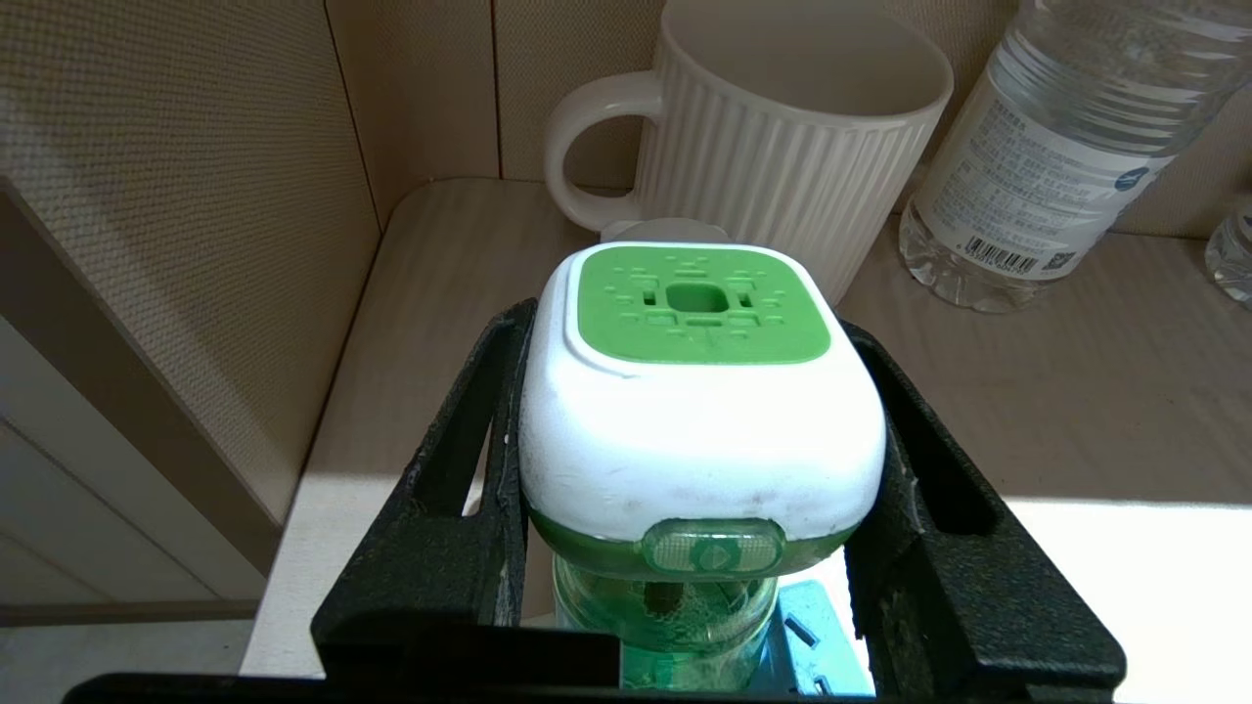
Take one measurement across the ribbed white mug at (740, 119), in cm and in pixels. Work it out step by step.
Real span ≈ 10.6 cm
Edges: (600, 79), (913, 169)
Apparent span = √((913 − 600)² + (169 − 79)²) = 326 px
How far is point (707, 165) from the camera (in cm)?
20.2
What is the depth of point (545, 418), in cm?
7.9
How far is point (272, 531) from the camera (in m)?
0.190
